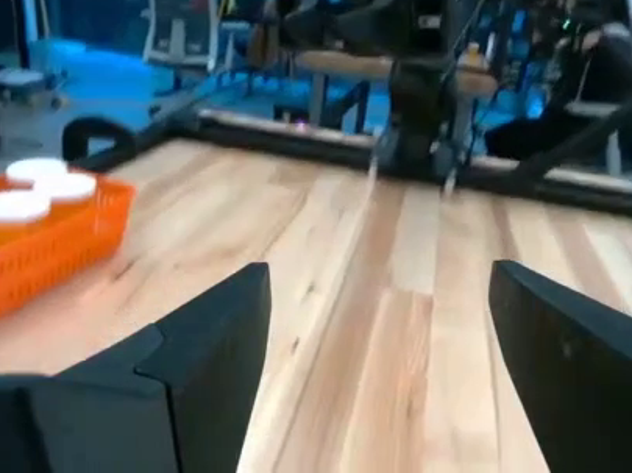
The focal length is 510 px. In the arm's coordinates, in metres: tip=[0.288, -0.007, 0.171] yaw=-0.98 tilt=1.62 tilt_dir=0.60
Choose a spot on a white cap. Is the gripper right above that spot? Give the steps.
White cap: at (14, 206)
Where the gripper would land: below the picture
Gap right in the picture ≈ -0.229 m
Gap up in the picture ≈ 0.235 m
Picture right, in the arm's axes = (cos(yaw), sin(yaw)) = (cos(-0.98), sin(-0.98)) = (0.557, -0.830)
Picture up, in the arm's axes = (-sin(yaw), cos(yaw)) = (0.830, 0.557)
Move = gap right × picture right + gap up × picture up = -0.229 × (0.557, -0.830) + 0.235 × (0.830, 0.557) = (0.067, 0.321) m
Target = tip + move = (0.288, -0.007) + (0.067, 0.321) = (0.355, 0.314) m
Length of the move = √(0.067² + 0.321²) = 0.328 m
Lined up (within 0.02 m)? 0.328 ≥ 0.02, so no
